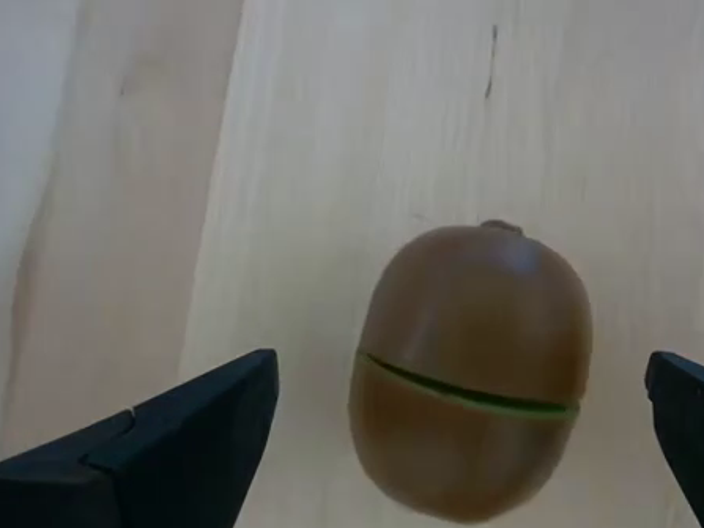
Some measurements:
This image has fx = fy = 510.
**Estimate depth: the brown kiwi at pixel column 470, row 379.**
9.4 cm.

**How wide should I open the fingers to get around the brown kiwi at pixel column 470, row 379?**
4.6 cm.

